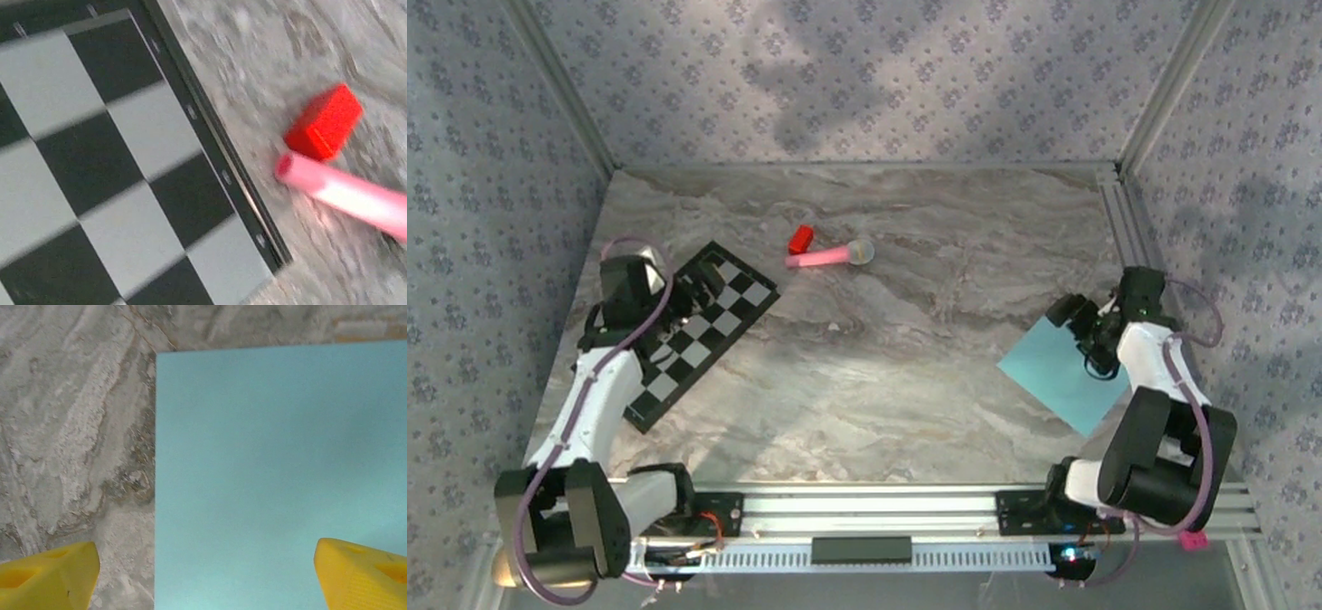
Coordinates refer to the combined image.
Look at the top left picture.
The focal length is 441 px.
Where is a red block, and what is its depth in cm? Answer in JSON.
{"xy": [324, 120], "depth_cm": 31.0}
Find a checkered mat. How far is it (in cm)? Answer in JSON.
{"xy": [33, 203], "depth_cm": 18.1}
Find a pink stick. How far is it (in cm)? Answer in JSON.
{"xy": [357, 203], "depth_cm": 31.7}
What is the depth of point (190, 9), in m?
0.306
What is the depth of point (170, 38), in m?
0.234
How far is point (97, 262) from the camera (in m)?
0.190
